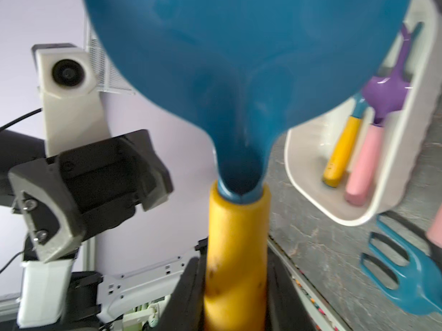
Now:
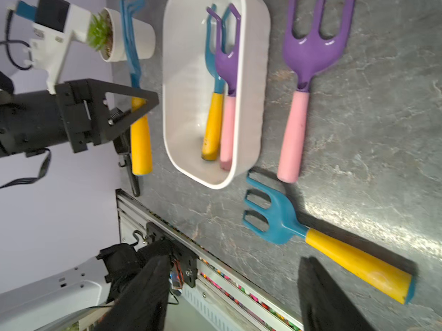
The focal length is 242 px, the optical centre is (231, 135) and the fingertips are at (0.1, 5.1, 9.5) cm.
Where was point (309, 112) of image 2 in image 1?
out of view
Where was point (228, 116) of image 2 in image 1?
[368, 146]
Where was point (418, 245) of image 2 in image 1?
out of view
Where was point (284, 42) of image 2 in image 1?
out of view
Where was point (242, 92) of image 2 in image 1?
[405, 129]
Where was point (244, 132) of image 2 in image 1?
[393, 174]
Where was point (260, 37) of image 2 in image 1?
[438, 65]
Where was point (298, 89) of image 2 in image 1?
out of view
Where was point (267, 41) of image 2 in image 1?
out of view
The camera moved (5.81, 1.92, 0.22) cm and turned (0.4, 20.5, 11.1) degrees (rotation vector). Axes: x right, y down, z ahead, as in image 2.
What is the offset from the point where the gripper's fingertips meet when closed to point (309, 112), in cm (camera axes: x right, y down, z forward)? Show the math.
In image 1: out of view, so can't triangulate
Depth by eye ≈ 28.4 cm
Right of the camera ≈ 9.2 cm
Down from the camera ≈ -2.5 cm
From the fingertips = (right, down, depth) - fingertips = (9.2, -2.5, 28.4) - (0.1, 5.1, 9.5) = (9.1, -7.6, 18.9) cm
Would closing now pinch that exact spot? no
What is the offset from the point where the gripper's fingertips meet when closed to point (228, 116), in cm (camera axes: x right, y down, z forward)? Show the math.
In image 1: (368, 146)
Lens distortion: small
Without the rotation = (368, 146) rotated by (-0.4, -20.5, -11.1) degrees = (270, 131)
Shift in x = 270 - 228 = 42 px
Pixels from centre = 270 - 231 = 39 px
Depth = (focal length * move right - pixels from centre * move ahead) / shift = (242 * 5.81 - 39 * 0.22) / 42 = (1406.02 - 8.58) / 42 = 1397.44 / 42 = 33.3 cm
Right of the camera = (x - centre x) * depth / focal length = (228 - 231) * 33.3 / 242 = -0.4 cm
Down from the camera = (y - centre y) * depth / focal length = (116 - 135) * 33.3 / 242 = -2.6 cm
From the fingertips = (right, down, depth) - fingertips = (-0.4, -2.6, 33.3) - (0.1, 5.1, 9.5) = (-0.5, -7.7, 23.8) cm
Would closing now pinch that exact spot? no
